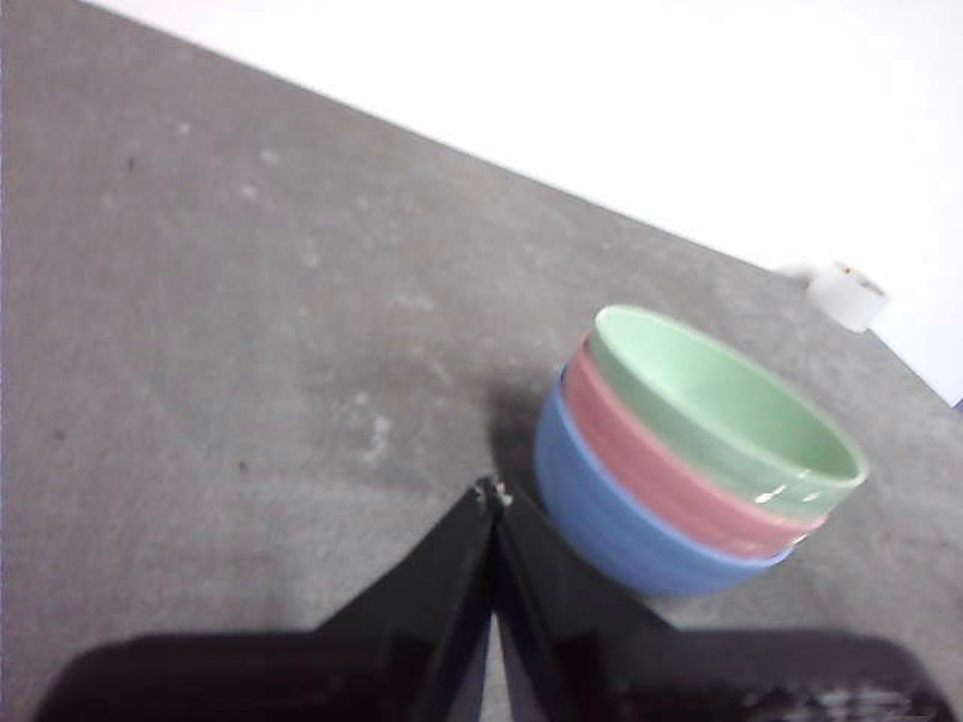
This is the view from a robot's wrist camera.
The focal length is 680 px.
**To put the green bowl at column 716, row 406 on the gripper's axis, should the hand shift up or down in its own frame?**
down

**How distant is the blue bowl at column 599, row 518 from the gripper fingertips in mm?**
209

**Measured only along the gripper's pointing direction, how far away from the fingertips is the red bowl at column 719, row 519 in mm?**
148

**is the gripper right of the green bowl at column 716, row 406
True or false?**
False

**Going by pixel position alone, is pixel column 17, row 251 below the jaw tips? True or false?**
False

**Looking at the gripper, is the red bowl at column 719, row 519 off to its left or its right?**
right

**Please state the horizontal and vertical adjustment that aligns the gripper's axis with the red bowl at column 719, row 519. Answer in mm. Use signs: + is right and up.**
[97, -96]

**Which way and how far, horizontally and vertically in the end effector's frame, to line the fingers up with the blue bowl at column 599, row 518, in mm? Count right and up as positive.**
[49, -111]

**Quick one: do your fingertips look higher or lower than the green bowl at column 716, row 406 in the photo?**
Lower

